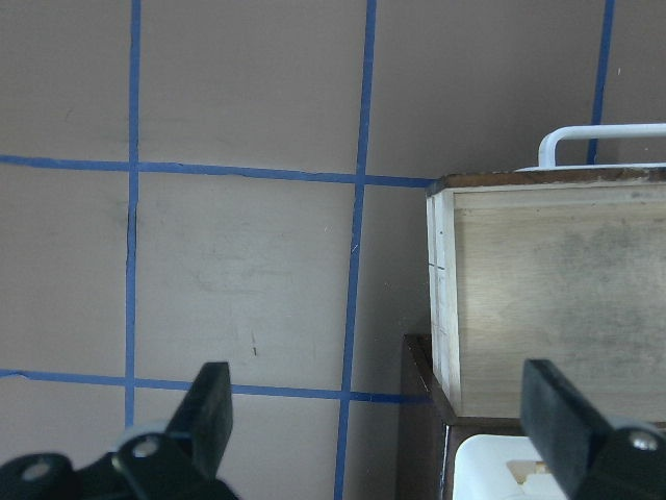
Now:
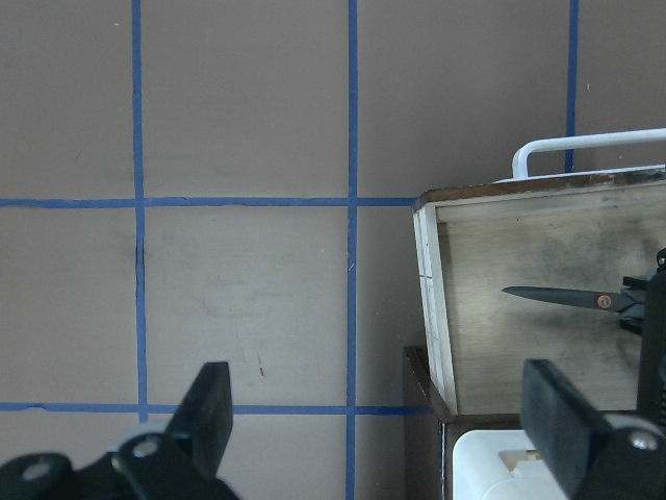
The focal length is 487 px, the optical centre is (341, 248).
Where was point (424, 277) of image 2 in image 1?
[434, 266]
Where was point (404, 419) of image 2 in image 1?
[400, 407]
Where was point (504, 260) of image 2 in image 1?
[519, 253]
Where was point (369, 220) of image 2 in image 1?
[377, 199]
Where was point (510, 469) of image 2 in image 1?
[519, 482]
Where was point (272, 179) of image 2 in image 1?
[275, 150]
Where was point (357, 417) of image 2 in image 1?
[351, 402]
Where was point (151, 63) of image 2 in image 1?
[151, 15]
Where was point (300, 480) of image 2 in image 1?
[288, 463]
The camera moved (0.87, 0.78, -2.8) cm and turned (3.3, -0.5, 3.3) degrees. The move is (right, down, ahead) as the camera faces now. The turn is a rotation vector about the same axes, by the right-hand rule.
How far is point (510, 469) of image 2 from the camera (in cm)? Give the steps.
In image 1: (519, 482)
Lens distortion: small
With the camera's turn undone = (519, 482) rotated by (-3.3, 0.5, -3.3) degrees = (544, 507)
Shift in y = 507 − 469 = 38 px
Pixels from centre = 507 − 248 = 259 px
Depth = (focal length × move down − pixels from centre × move ahead) / shift = (487 × 0.78 − 259 × (-2.8)) / 38 = (379.86 − (-725.2)) / 38 = 1105.06 / 38 = 29.1 cm
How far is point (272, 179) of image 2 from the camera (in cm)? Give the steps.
In image 1: (275, 150)
Lens distortion: small
With the camera's turn undone = (275, 150) rotated by (-3.3, 0.5, -3.3) degrees = (275, 183)
Shift in y = 183 − 179 = 4 px, too small to triangulate
Depth by eye ≈ 54.1 cm
